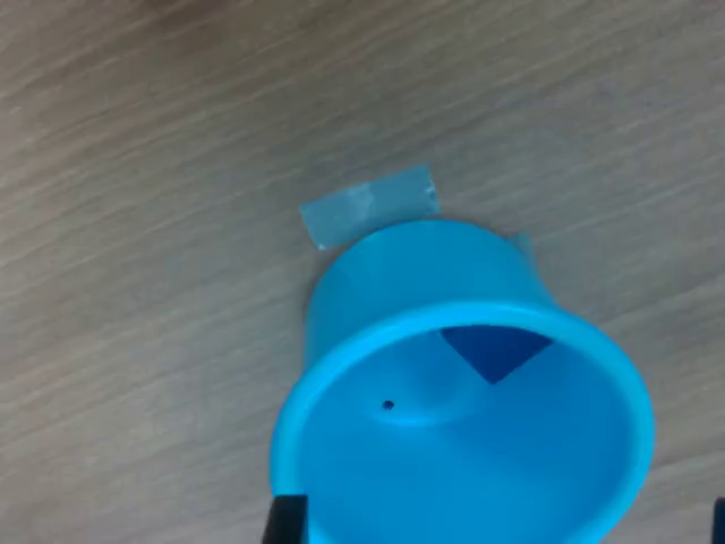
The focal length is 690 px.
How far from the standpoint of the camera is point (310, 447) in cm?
20.3

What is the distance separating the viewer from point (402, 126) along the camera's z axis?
0.214 meters

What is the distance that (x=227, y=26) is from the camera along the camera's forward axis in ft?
0.650

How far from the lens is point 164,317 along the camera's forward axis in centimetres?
24.0

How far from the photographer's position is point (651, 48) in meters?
0.208

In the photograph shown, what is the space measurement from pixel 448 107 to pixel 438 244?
4.3 centimetres

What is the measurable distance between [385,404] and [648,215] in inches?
4.47

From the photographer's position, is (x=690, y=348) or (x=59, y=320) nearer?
(x=59, y=320)

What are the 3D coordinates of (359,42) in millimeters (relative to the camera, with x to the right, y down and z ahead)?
(-1, -67, 202)

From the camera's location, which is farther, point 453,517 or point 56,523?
point 56,523

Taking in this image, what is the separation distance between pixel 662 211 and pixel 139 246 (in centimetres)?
17.3

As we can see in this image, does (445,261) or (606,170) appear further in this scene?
(606,170)

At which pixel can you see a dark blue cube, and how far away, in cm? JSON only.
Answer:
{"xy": [494, 349], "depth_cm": 21.4}

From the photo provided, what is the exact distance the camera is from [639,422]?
0.575ft

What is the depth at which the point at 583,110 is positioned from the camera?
0.708 feet

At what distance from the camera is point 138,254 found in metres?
0.229

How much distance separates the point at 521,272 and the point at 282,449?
0.082 m

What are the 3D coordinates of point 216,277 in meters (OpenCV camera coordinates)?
(-0.049, 0.001, 0.234)
